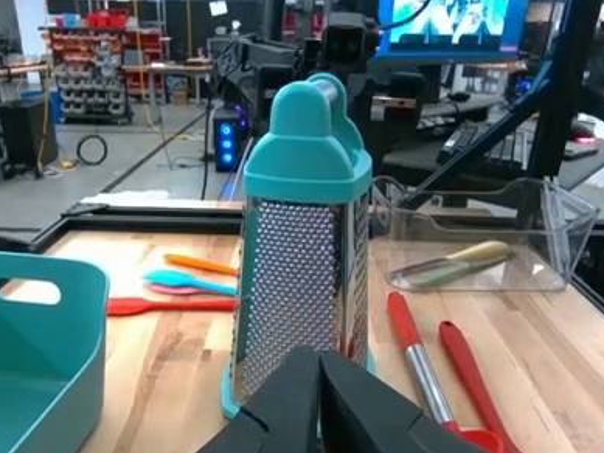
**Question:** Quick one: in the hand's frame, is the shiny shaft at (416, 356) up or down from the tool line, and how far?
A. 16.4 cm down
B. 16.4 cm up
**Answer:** A. 16.4 cm down

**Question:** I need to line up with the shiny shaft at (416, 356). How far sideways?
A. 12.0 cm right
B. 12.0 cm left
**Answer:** A. 12.0 cm right

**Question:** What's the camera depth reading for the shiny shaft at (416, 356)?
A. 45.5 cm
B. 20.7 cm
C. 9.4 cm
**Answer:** A. 45.5 cm

